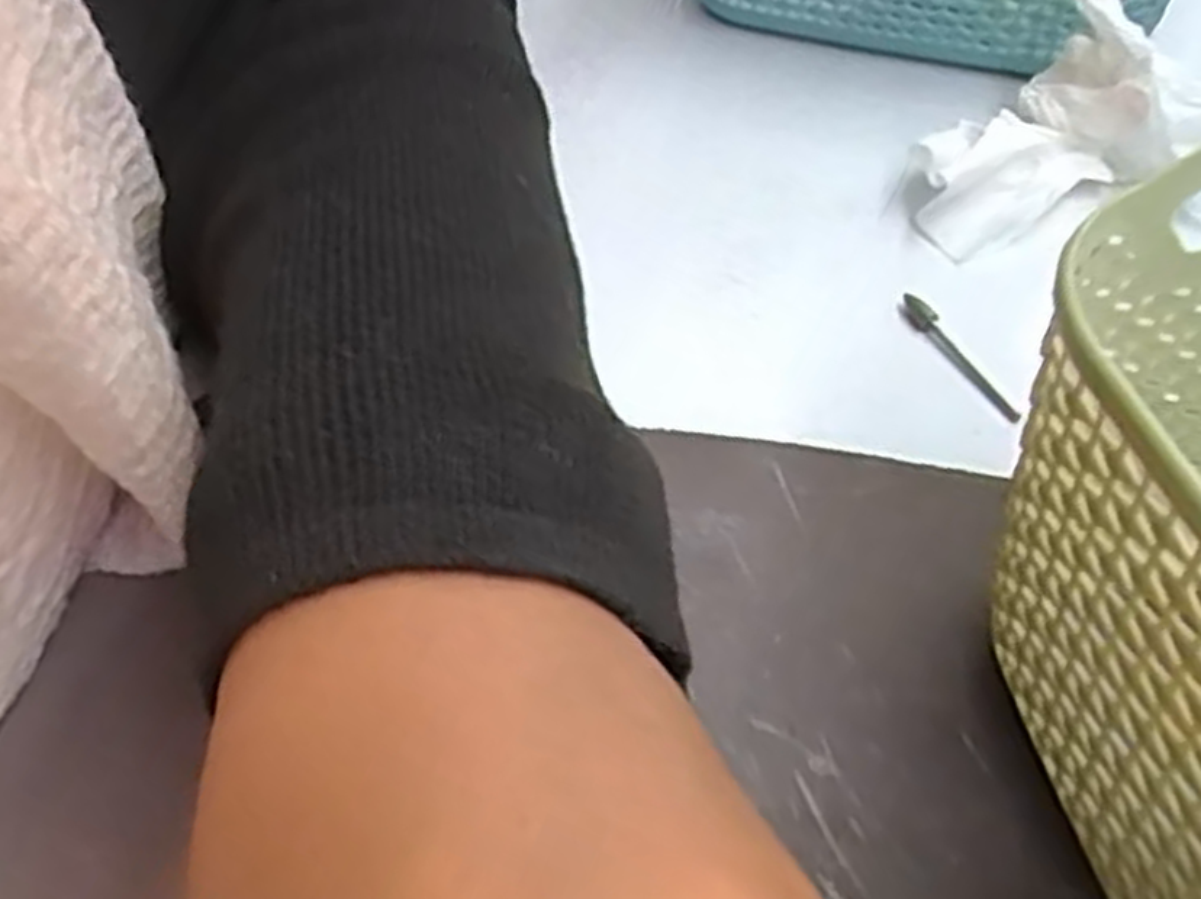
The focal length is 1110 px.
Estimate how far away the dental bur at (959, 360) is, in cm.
26.3
